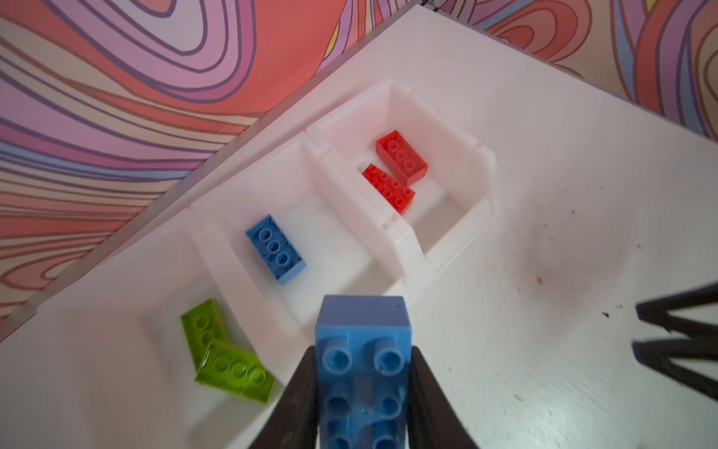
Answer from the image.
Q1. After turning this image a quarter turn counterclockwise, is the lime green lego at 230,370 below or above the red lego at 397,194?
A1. below

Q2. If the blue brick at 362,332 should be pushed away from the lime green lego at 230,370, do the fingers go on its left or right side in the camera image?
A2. left

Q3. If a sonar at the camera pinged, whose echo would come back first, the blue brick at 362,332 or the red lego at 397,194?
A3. the blue brick

